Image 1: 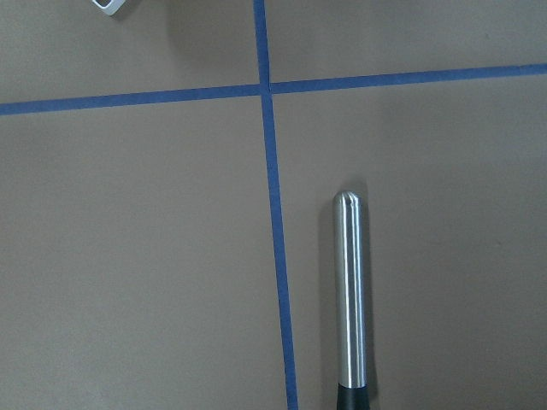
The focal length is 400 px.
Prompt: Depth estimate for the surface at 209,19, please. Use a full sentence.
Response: The surface at 209,19 appears at a camera distance of 34.6 centimeters.

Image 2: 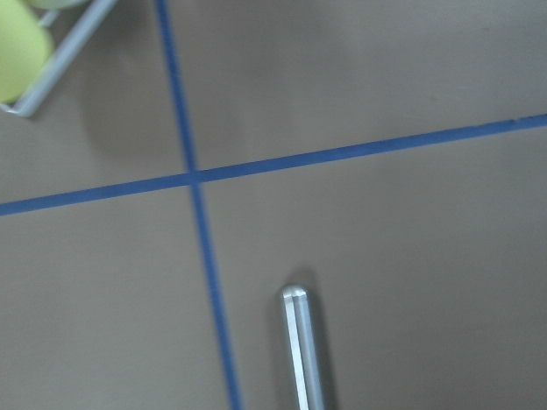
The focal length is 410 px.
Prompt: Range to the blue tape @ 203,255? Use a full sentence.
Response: The distance from the camera to the blue tape @ 203,255 is 33.2 centimeters.

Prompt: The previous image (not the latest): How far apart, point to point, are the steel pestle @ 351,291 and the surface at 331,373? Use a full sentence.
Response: Between the steel pestle @ 351,291 and the surface at 331,373, the distance is 8.2 centimeters.

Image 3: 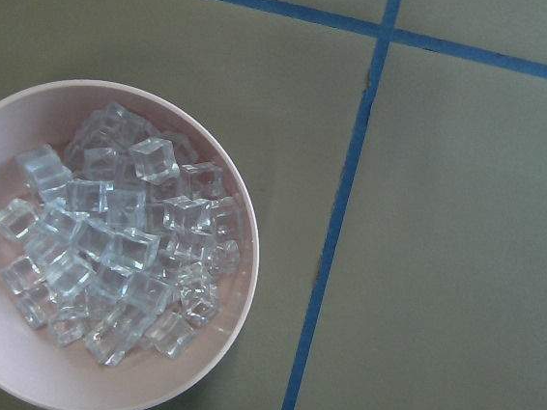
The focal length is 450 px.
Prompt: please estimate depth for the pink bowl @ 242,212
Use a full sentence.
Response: Relative to the camera, the pink bowl @ 242,212 sits at a depth of 28.2 centimeters.

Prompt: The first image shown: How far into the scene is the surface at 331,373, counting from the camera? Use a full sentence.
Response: Judging by eye, the surface at 331,373 is 37.2 centimeters from the camera.

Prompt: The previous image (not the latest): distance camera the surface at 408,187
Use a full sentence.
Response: The distance from the camera to the surface at 408,187 is 33.1 centimeters.

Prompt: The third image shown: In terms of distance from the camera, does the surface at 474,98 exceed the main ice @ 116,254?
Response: Yes.

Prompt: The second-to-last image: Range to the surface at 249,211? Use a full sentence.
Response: From the lens, the surface at 249,211 is about 33.2 centimeters away.

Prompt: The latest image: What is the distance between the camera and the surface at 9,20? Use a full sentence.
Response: The camera is separated from the surface at 9,20 by 34.6 centimeters.

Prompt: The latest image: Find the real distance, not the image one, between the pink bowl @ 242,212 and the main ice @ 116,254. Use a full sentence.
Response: Measured point to point, the pink bowl @ 242,212 and the main ice @ 116,254 are 9.1 centimeters apart.

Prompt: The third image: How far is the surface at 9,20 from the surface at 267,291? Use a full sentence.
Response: The distance separating the surface at 9,20 and the surface at 267,291 is roughly 29.3 centimeters.

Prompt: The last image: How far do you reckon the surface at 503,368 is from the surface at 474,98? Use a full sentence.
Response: The real-world distance between the surface at 503,368 and the surface at 474,98 is approximately 21.7 centimeters.

